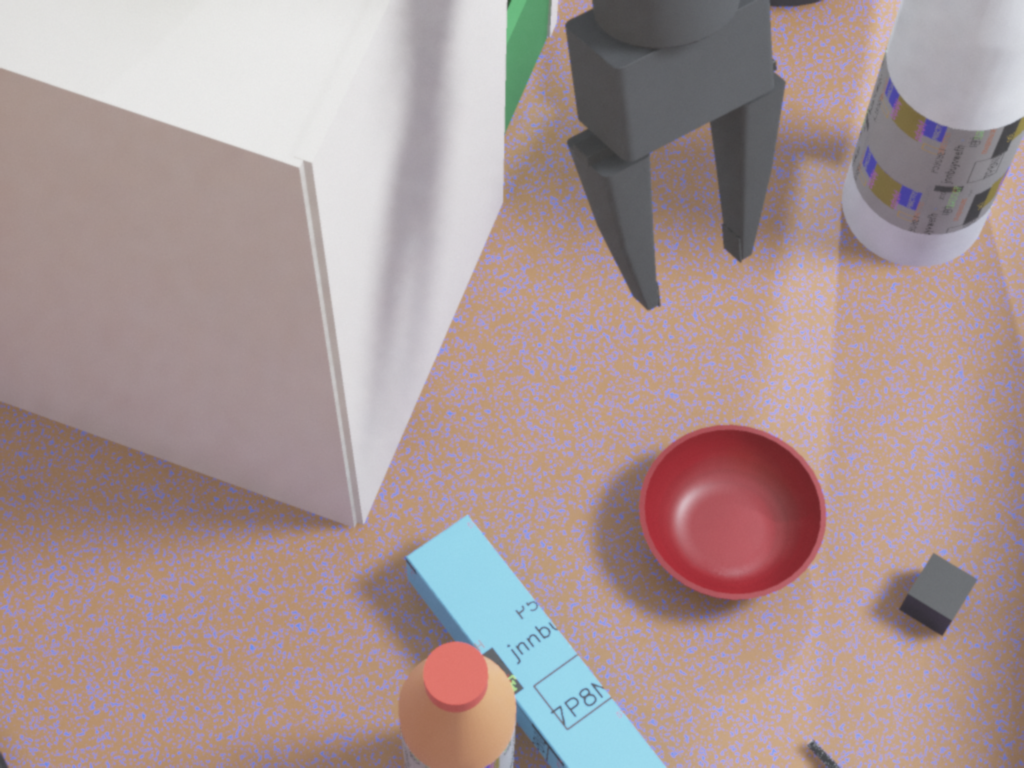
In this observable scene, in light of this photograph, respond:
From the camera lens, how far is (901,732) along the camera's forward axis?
1.14 m

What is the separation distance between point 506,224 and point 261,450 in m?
0.23

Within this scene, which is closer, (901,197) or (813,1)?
(901,197)

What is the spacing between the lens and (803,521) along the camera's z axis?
1174mm

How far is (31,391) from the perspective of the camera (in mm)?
1181

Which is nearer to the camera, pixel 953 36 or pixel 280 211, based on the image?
pixel 280 211

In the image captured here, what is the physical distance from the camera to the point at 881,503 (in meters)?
1.20

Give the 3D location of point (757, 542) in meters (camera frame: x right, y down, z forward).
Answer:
(0.139, 0.090, 1.182)

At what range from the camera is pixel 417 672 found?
1.01 m

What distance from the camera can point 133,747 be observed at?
113.1 centimetres

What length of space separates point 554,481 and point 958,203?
0.28 metres

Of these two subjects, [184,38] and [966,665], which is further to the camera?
[966,665]

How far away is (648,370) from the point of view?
1231 millimetres

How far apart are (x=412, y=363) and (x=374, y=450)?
5.7 cm

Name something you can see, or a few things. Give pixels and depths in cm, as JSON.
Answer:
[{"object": "bottle", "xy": [457, 711], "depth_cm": 96.8}]

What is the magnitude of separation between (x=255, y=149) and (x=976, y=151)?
1.558ft

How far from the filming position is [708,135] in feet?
4.26

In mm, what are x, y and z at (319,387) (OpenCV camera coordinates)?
(-94, 2, 1020)
